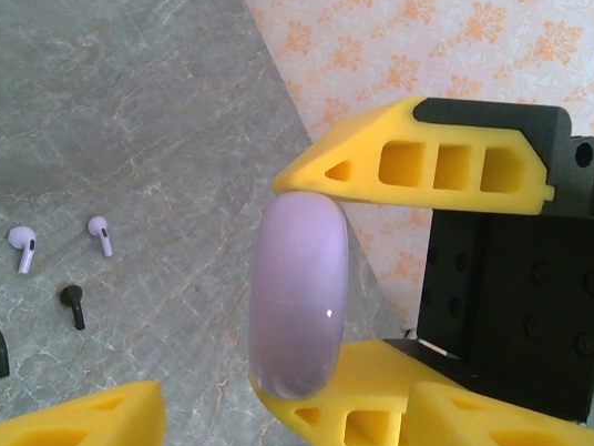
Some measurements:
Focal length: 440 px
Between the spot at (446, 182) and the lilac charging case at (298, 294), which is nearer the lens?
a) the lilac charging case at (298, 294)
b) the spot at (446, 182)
a
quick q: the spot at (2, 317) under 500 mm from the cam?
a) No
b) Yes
b
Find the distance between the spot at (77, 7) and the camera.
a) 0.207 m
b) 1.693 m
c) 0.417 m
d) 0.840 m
c
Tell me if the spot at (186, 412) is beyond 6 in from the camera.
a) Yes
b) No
a
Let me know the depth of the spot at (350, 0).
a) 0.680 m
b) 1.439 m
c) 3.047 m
a
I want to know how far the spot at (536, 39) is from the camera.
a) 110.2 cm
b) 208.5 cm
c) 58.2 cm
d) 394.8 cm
c
